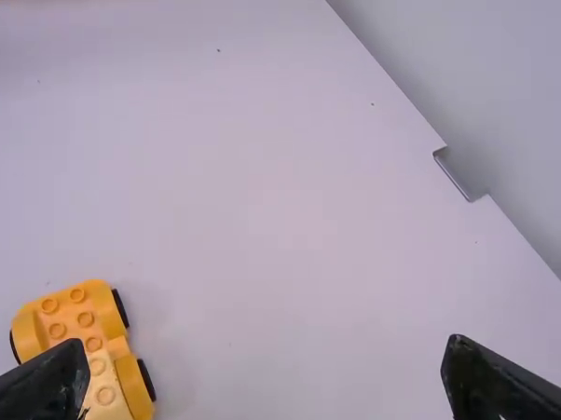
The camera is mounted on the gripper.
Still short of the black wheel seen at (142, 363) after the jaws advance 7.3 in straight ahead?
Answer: No
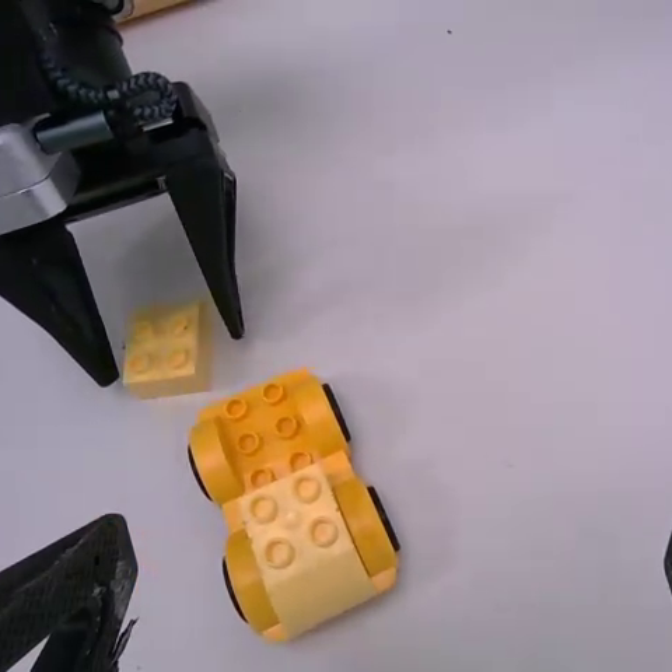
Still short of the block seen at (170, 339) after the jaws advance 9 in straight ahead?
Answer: No
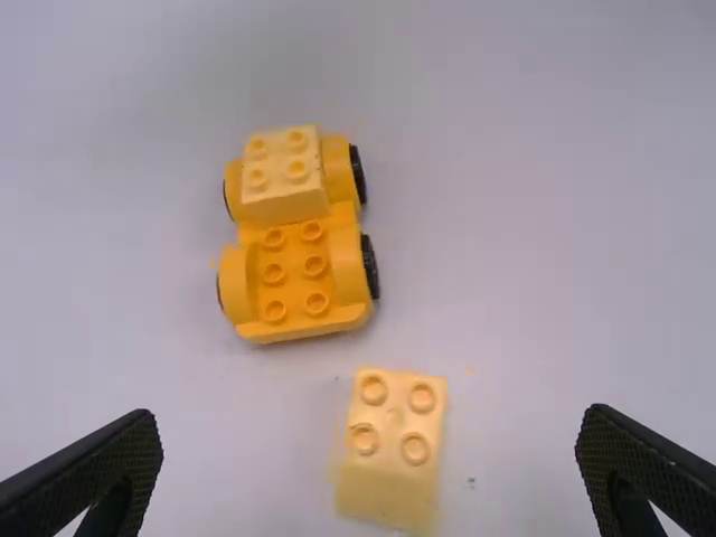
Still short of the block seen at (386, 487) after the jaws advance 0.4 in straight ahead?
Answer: Yes
